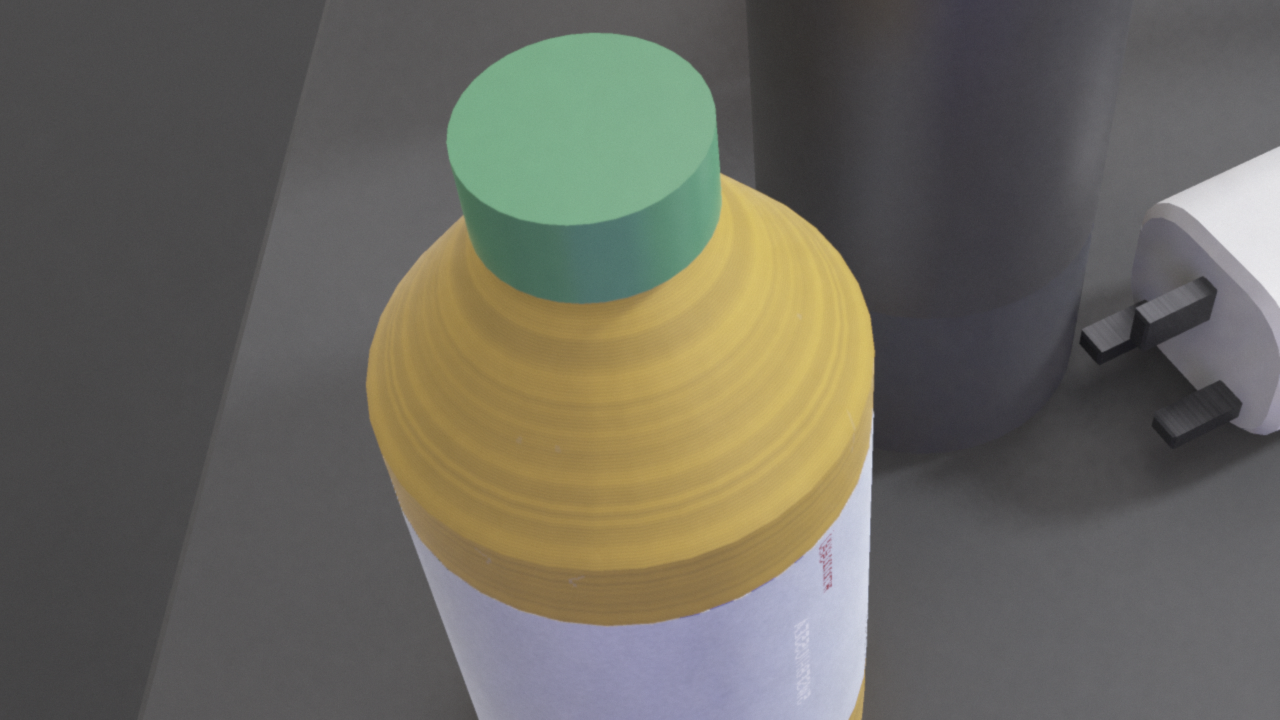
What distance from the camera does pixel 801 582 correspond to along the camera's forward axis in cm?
22.0

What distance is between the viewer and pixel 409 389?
0.690 ft

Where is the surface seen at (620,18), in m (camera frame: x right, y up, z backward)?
(-0.005, 0.080, -0.400)

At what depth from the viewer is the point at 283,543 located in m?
0.319

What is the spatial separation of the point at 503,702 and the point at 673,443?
0.066m

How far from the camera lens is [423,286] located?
213 millimetres

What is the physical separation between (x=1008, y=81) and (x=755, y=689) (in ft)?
0.307

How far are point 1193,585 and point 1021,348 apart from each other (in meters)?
0.050

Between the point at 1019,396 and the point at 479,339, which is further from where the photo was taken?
the point at 1019,396

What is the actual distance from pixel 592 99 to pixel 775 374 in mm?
39

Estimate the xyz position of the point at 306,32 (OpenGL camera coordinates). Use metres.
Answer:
(-0.345, 0.339, -1.765)

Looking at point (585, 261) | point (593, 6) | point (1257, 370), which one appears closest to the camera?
point (585, 261)

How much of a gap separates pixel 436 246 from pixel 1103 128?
0.114 m

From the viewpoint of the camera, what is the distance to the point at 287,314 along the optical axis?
35.3 centimetres

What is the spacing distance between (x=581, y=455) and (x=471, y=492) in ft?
0.051

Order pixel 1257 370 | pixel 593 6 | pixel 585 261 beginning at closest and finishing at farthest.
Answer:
pixel 585 261 < pixel 1257 370 < pixel 593 6

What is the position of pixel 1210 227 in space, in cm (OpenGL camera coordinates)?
(9.9, 2.3, -29.7)

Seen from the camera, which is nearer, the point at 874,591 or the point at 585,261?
the point at 585,261

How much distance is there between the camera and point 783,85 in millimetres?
262

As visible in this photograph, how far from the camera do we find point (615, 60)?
195 millimetres

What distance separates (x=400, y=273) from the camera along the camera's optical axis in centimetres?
35.7

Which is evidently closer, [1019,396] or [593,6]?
[1019,396]

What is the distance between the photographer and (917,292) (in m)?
0.282
